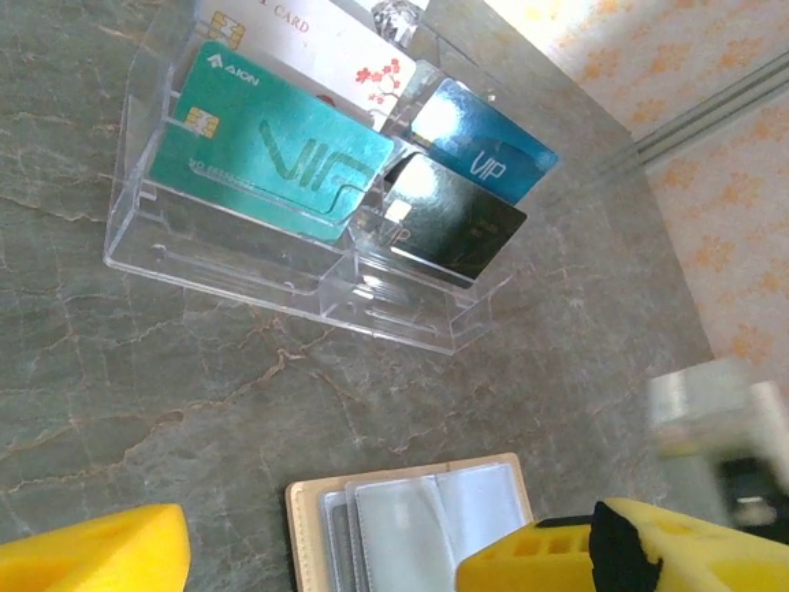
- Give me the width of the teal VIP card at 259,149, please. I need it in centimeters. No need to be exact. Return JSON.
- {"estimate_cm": 5}
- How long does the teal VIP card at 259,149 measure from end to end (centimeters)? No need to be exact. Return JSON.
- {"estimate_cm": 8}
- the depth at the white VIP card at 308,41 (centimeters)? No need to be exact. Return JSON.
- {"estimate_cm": 20}
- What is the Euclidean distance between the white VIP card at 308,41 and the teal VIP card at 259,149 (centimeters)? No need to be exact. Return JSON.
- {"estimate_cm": 4}
